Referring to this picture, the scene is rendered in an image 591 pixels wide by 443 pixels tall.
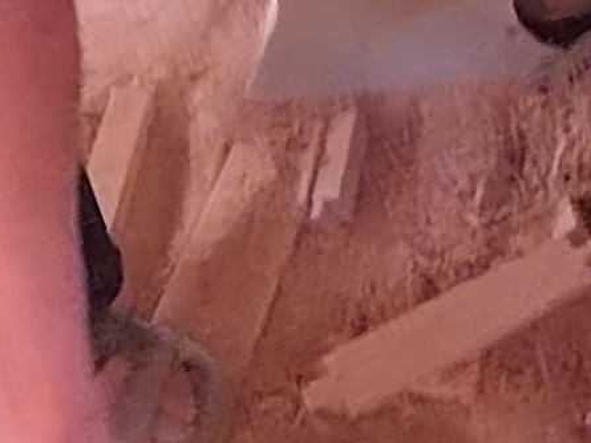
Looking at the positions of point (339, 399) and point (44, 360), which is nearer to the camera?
point (44, 360)

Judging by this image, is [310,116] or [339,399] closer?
[339,399]

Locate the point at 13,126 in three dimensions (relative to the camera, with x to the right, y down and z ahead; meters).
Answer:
(-0.110, -0.037, 0.329)

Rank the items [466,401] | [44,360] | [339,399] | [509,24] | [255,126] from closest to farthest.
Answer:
[44,360]
[339,399]
[466,401]
[509,24]
[255,126]

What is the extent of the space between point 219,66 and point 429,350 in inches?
21.16

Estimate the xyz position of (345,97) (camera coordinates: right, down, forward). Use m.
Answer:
(0.058, -0.142, 0.966)

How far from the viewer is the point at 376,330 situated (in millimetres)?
770

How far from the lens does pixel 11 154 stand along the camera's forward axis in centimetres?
33.0

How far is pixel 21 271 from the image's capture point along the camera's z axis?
341 millimetres

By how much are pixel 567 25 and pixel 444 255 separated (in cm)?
32.2

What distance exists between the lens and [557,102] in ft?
3.010

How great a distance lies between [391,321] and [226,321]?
17.2 centimetres

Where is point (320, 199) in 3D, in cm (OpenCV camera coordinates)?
(2.6, -2.3, 88.2)

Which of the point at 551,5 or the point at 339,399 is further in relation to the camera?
the point at 551,5

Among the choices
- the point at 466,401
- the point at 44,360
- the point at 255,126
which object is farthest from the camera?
the point at 255,126

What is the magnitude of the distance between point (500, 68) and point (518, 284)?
0.281 metres

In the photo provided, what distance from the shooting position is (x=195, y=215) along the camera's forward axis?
95.9cm

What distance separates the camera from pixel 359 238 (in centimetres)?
86.4

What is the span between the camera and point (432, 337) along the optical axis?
0.772 m

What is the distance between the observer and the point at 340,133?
933 millimetres

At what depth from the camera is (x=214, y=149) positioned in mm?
1013

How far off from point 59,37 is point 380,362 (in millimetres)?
487

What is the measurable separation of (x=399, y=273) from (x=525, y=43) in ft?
1.070
